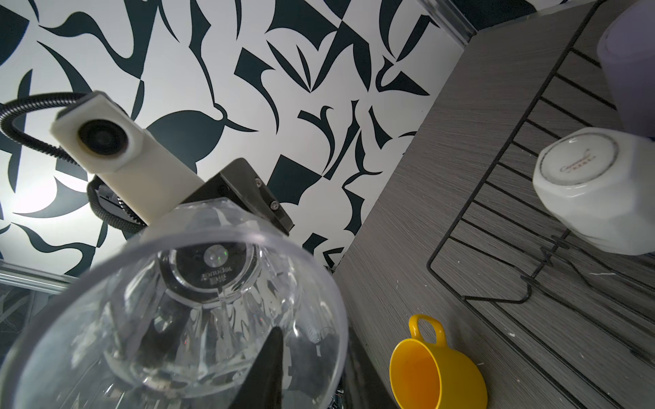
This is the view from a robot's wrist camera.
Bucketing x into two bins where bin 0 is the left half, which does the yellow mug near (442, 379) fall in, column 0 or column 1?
Column 1

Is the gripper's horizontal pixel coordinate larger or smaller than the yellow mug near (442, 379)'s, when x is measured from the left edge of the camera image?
Smaller

